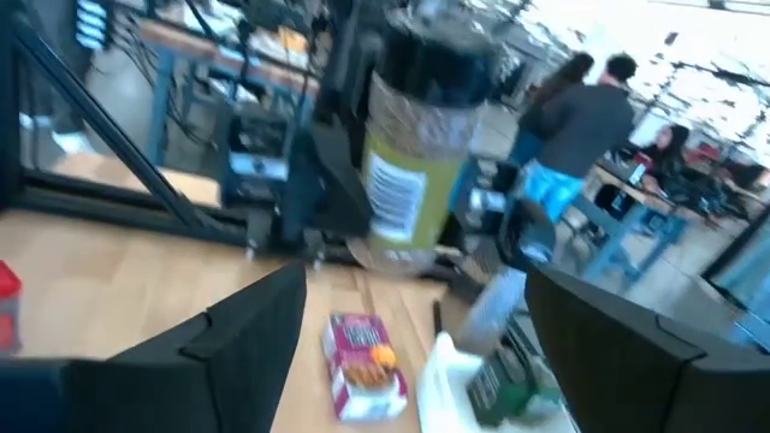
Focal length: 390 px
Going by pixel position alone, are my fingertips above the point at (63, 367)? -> yes
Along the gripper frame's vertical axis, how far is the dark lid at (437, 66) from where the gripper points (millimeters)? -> up 56 millimeters
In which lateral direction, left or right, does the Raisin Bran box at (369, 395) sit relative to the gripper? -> left
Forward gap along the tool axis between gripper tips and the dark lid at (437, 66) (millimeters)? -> ~48 millimeters
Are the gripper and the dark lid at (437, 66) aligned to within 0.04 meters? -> no
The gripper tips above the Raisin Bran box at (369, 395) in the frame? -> yes
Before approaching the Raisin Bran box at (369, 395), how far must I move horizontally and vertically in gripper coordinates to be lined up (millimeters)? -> left 25 millimeters / down 272 millimeters
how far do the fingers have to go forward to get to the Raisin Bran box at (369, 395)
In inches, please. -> ~8.9 inches
